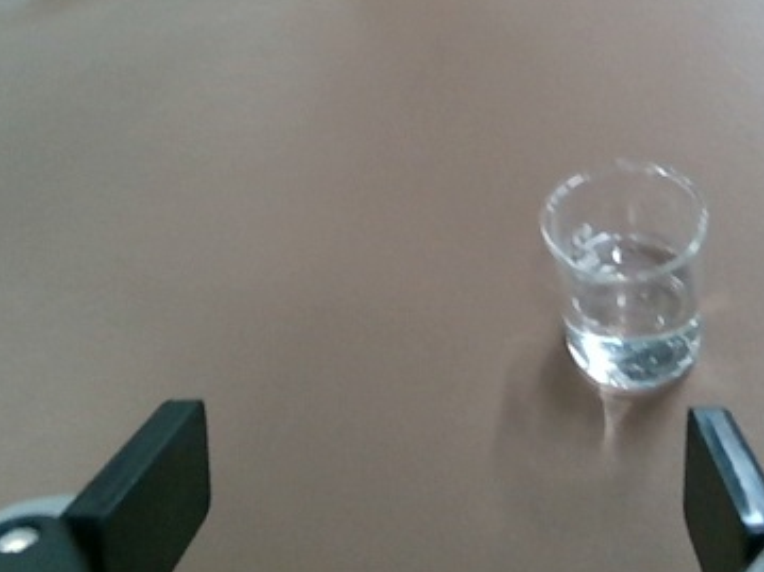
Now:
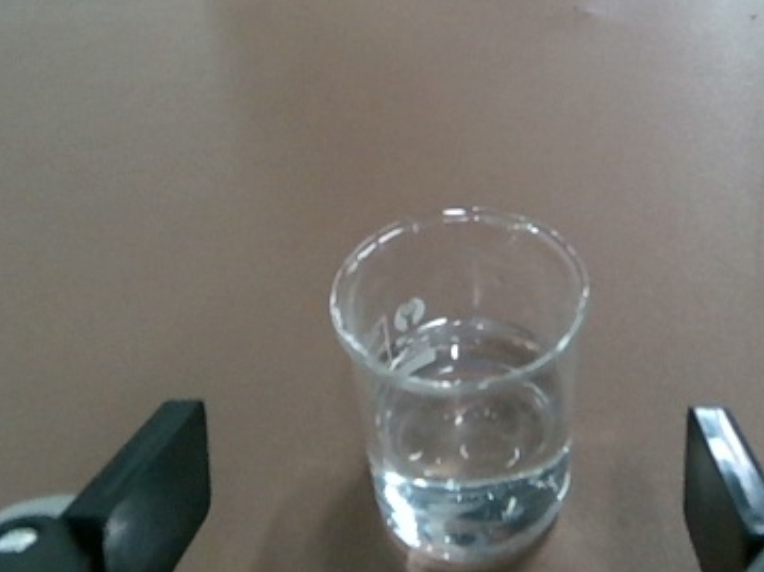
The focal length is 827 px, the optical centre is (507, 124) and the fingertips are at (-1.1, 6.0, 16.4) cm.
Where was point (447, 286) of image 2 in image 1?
[610, 213]
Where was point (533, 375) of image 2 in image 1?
[671, 270]
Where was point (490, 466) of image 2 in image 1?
[645, 329]
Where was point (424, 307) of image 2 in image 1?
[591, 228]
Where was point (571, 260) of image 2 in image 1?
[691, 190]
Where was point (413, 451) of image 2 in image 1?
[594, 320]
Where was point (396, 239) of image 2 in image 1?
[577, 187]
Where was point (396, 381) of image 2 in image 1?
[583, 274]
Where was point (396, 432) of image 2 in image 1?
[585, 307]
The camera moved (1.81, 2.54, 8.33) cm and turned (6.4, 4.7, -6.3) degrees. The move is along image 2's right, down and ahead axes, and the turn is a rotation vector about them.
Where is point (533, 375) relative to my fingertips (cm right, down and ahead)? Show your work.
In image 1: (671, 270)
Lens distortion: small
Corrected for the turn = (671, 270) rotated by (-6.4, -4.7, 6.3) degrees = (583, 379)
Parallax in x = 583 - 533 = 50 px
Pixels from centre = 583 - 507 = 76 px
Depth = (focal length * move right - pixels from centre * move ahead) / parallax = (827 * 1.81 - 76 * 8.33) / 50 = (1496.87 - 633.08) / 50 = 863.79 / 50 = 17.3 cm
Right of the camera = (x - centre x) * depth / focal length = (533 - 507) * 17.3 / 827 = 0.5 cm
Down from the camera = (y - centre y) * depth / focal length = (375 - 124) * 17.3 / 827 = 5.3 cm
From the fingertips = (right, down, depth) - fingertips = (0.5, 5.3, 17.3) - (-1.1, 6.0, 16.4) = (1.6, -0.7, 0.9) cm
Would the fingertips close on that exact spot? maybe
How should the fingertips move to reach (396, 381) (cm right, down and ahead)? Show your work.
In image 1: (583, 274)
Lens distortion: small
Corrected for the turn = (583, 274) rotated by (-6.4, -4.7, 6.3) degrees = (494, 375)
Parallax in x = 494 - 396 = 98 px
Pixels from centre = 494 - 507 = -13 px
Depth = (focal length * move right - pixels from centre * move ahead) / parallax = (827 * 1.81 - (-13) * 8.33) / 98 = (1496.87 - (-108.29)) / 98 = 1605.16 / 98 = 16.4 cm
Right of the camera = (x - centre x) * depth / focal length = (396 - 507) * 16.4 / 827 = -2.2 cm
Down from the camera = (y - centre y) * depth / focal length = (381 - 124) * 16.4 / 827 = 5.1 cm
From the fingertips = (right, down, depth) - fingertips = (-2.2, 5.1, 16.4) - (-1.1, 6.0, 16.4) = (-1.1, -0.9, 0.0) cm
Would the fingertips close on that exact spot? yes
